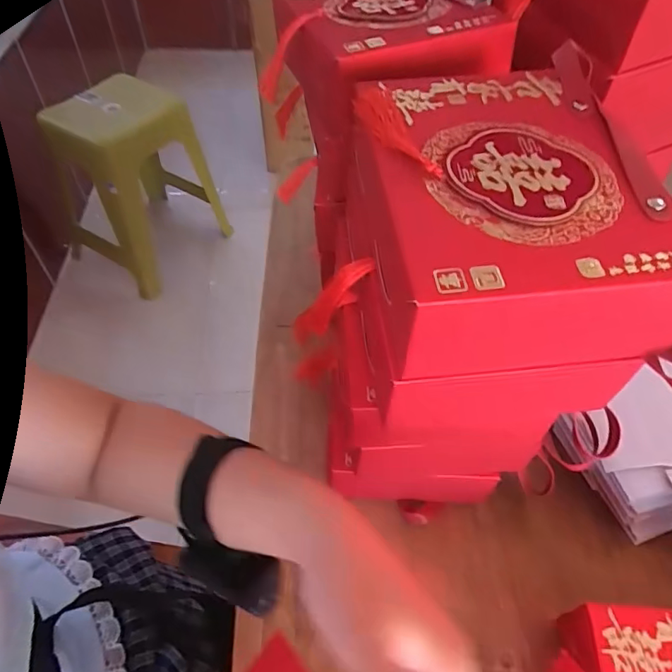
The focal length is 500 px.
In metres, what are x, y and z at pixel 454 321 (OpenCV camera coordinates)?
(0.050, -0.006, 0.210)

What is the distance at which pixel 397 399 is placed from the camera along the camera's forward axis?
0.267m

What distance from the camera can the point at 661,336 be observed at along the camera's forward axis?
0.233m

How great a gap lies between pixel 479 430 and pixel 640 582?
237mm

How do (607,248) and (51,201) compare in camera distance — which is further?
(51,201)

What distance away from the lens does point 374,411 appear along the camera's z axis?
30.4 centimetres

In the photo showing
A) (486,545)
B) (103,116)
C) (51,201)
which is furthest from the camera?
(51,201)

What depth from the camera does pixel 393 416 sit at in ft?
0.941

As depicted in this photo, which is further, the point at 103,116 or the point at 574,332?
the point at 103,116

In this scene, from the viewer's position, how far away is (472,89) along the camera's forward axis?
0.295m

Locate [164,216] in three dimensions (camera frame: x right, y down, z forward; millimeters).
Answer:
(-611, -427, 1799)

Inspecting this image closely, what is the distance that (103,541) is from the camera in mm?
520

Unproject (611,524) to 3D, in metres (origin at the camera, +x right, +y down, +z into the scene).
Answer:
(0.240, 0.164, 0.439)

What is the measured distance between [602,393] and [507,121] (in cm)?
16.0

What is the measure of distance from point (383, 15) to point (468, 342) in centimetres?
27.7

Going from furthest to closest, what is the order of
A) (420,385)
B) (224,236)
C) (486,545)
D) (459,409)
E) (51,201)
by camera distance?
1. (224,236)
2. (51,201)
3. (486,545)
4. (459,409)
5. (420,385)

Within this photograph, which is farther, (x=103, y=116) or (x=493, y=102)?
(x=103, y=116)

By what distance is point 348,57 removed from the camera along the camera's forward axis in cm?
32.7

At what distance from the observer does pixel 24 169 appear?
151.7cm

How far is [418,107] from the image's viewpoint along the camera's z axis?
28.5cm

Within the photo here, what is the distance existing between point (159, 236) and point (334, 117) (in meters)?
1.608

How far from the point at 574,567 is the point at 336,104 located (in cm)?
40.9

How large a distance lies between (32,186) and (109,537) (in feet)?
4.513
